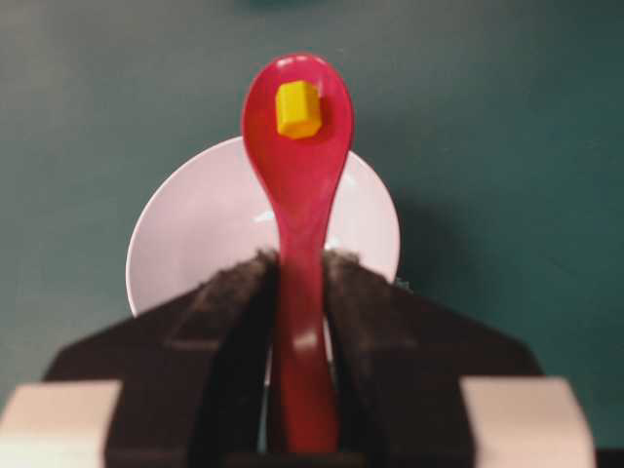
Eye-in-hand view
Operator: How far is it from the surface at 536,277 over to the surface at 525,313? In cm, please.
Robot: 2.4
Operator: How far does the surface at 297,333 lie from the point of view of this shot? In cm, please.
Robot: 15.4
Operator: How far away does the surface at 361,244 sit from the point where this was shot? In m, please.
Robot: 0.376
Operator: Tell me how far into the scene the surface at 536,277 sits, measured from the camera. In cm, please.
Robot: 37.3
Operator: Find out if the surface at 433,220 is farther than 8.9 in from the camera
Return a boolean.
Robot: true
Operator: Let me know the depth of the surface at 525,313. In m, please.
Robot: 0.365
